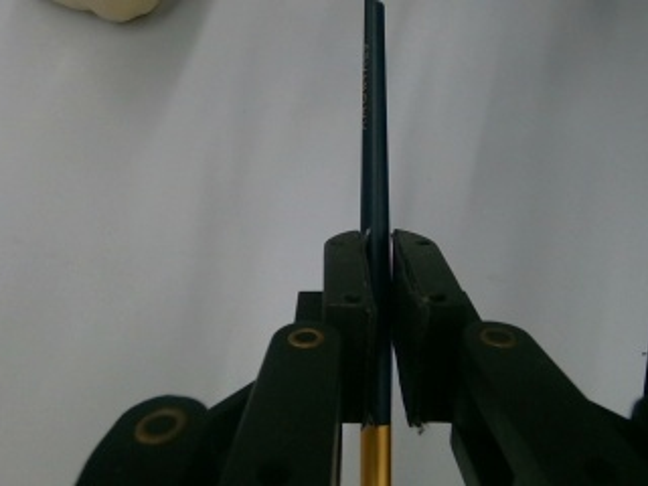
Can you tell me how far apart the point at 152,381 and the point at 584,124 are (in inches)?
9.12

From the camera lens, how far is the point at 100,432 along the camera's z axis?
180 mm

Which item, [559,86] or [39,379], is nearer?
[39,379]

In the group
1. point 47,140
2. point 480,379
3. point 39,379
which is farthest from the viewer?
point 47,140

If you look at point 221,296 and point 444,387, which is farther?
point 221,296

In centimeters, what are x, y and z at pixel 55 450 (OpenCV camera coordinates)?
(-10.9, 8.4, 17.8)

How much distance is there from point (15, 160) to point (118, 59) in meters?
0.07

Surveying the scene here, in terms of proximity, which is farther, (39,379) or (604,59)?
(604,59)

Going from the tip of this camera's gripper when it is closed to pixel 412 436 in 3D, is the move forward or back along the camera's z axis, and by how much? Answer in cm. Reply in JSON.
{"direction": "forward", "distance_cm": 6.7}

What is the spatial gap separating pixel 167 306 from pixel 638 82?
0.25 m

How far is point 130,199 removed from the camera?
0.661ft

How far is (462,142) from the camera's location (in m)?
0.21

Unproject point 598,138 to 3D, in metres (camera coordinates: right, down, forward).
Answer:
(0.133, -0.051, 0.209)

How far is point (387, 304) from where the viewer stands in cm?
9.1

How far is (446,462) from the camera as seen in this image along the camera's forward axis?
0.18 meters

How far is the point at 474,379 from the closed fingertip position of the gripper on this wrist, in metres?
0.05

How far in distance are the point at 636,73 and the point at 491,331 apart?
0.22 metres

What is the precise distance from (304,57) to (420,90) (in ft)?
0.20

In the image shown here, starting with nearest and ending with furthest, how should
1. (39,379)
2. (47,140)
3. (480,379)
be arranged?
(480,379) < (39,379) < (47,140)

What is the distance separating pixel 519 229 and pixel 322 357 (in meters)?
0.16

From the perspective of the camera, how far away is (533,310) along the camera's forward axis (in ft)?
0.63

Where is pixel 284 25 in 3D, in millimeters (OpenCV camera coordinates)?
(-20, -111, 222)

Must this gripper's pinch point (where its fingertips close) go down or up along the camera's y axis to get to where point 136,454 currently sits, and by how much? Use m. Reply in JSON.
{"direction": "down", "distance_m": 0.019}

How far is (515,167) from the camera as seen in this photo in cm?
20.6

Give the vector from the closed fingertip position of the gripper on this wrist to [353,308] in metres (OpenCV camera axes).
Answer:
(-0.007, 0.004, -0.040)

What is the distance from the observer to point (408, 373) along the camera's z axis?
81mm

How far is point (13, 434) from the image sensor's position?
0.18 meters
